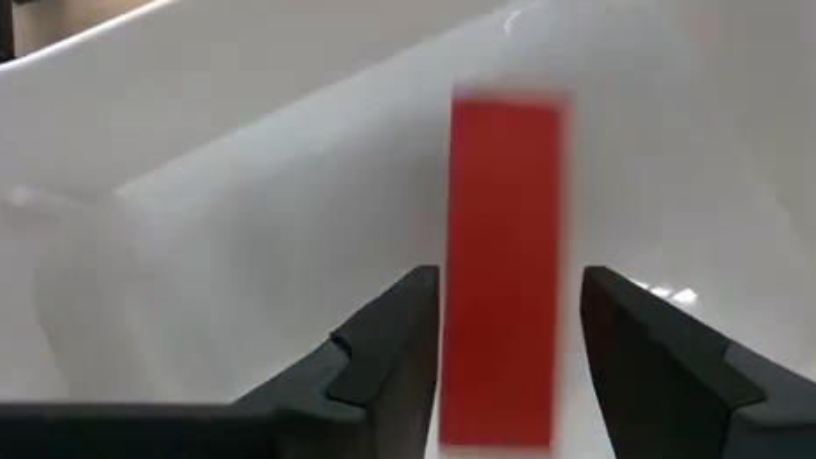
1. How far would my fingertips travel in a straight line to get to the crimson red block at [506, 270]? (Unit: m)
about 0.008 m
